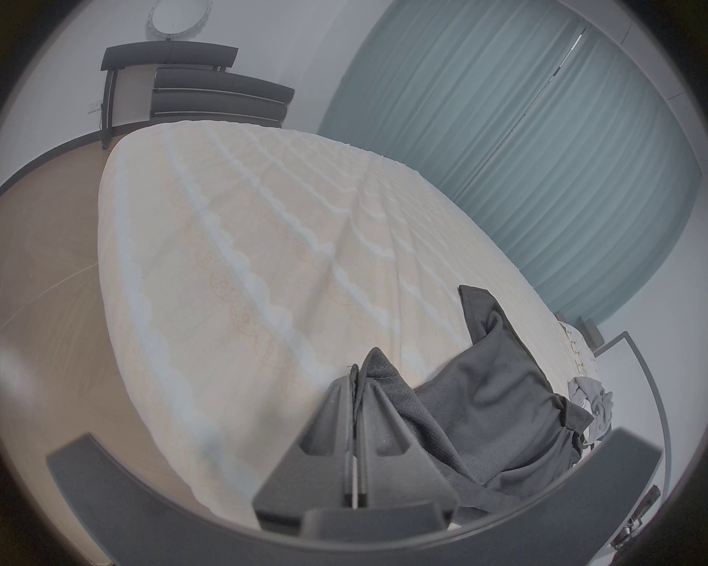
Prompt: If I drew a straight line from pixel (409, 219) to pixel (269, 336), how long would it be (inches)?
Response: About 13.5in apart.

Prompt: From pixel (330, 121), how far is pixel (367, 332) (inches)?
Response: That's roughly 93.0in.

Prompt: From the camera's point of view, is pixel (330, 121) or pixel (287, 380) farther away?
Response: Pixel (330, 121) is further.

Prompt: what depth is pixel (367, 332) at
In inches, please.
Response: It's about 5.9in away.

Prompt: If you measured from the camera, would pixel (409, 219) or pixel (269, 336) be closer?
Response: Pixel (269, 336) is nearer.

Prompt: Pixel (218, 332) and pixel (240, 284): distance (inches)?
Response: approx 1.5in

